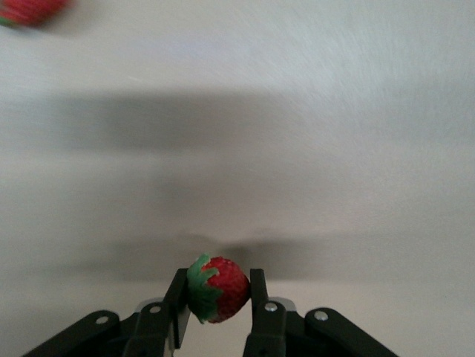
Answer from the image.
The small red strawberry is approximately 2.9 cm in width.
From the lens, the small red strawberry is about 13.1 cm away.
